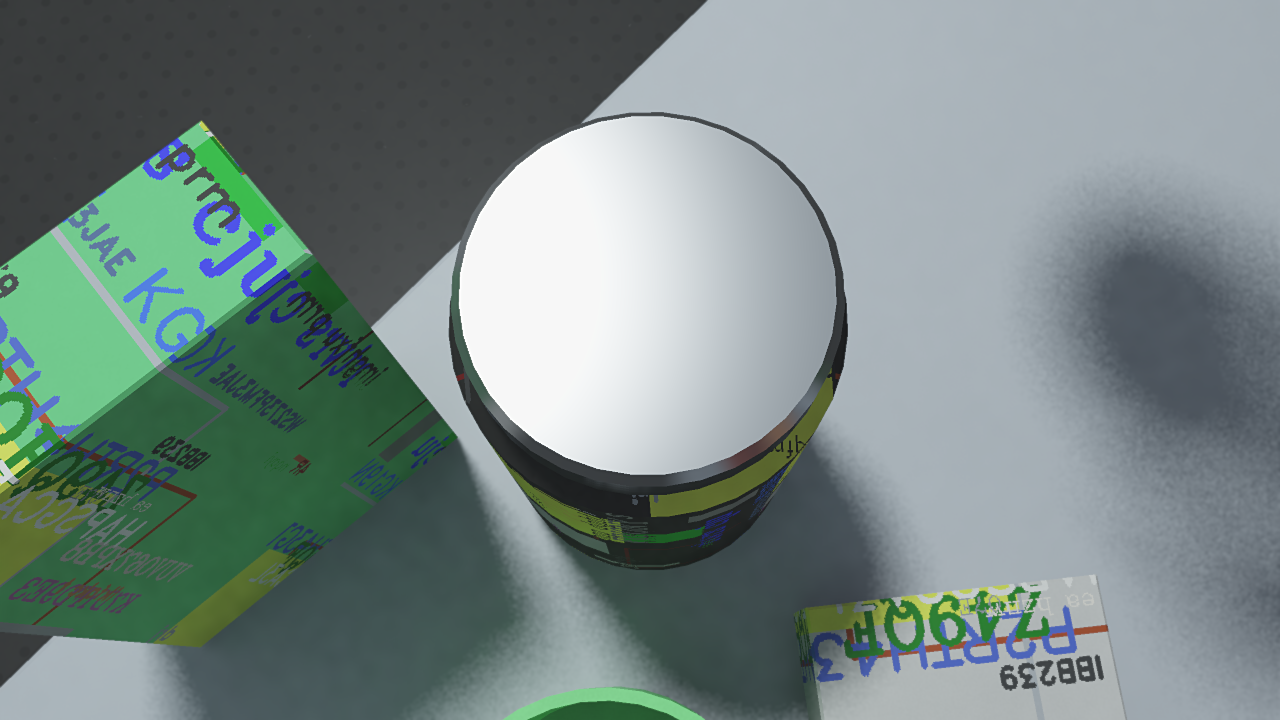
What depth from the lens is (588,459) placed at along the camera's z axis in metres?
0.23

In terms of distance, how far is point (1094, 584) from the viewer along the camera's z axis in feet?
1.11

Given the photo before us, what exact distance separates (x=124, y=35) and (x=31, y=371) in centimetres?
115.7

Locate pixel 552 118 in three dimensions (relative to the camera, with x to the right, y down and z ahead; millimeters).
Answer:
(-88, -243, 1205)

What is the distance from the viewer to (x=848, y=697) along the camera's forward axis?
330 millimetres

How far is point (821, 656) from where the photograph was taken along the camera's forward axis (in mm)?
333

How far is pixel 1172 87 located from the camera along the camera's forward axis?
0.41 metres

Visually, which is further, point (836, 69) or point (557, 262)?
point (836, 69)

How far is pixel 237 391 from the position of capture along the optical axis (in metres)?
0.24

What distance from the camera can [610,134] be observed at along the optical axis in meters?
0.25

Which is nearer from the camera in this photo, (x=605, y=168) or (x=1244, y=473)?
(x=605, y=168)

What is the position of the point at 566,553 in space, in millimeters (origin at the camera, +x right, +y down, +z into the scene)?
(-23, 60, 371)

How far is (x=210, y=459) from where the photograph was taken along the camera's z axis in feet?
0.85

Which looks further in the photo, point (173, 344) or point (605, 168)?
point (605, 168)

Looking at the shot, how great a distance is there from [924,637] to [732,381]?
139mm

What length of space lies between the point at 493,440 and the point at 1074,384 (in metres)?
0.22

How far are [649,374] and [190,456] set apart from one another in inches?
3.89
